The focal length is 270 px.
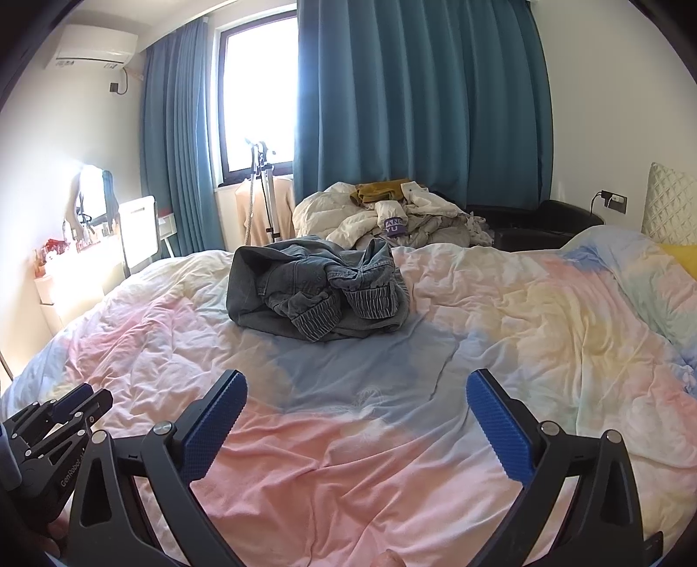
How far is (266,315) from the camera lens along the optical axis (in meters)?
0.460

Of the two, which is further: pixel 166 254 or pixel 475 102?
pixel 166 254

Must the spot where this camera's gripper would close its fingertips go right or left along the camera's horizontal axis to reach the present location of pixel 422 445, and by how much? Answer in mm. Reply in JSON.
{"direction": "right", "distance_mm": 72}

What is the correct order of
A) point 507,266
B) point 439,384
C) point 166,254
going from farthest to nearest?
point 166,254, point 507,266, point 439,384

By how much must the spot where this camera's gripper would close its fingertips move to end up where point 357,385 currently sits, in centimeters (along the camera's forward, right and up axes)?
(20.5, 0.3, -8.4)

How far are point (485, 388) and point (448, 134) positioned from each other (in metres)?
1.678

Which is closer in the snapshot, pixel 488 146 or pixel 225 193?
pixel 488 146

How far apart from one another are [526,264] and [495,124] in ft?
4.143

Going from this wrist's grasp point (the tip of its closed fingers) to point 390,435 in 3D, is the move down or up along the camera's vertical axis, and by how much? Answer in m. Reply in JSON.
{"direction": "down", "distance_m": 0.117}

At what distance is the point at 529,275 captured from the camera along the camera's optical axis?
0.558 metres

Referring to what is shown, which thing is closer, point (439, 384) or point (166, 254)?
point (439, 384)

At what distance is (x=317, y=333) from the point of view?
1.359ft

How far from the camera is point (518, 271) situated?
58.0 centimetres

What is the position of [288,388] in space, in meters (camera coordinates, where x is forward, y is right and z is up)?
(0.334, -0.089, -0.127)

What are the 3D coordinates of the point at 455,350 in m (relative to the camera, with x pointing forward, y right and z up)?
(0.407, 0.164, -0.092)

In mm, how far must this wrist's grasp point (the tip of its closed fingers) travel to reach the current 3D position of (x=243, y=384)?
55

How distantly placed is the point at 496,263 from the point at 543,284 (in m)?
0.143

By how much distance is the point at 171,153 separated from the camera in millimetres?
1431

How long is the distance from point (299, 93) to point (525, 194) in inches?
63.59

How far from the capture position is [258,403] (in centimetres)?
30.5

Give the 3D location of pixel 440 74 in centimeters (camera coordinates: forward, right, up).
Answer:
(115.1, 52.2, 132.2)

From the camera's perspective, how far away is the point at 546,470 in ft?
0.146

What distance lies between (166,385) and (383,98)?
1664mm

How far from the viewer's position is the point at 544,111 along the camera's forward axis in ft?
3.725

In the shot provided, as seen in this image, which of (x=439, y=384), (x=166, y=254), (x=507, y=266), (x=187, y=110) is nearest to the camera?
(x=439, y=384)

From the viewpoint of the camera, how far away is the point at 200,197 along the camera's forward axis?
5.128 feet

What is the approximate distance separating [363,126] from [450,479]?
5.441ft
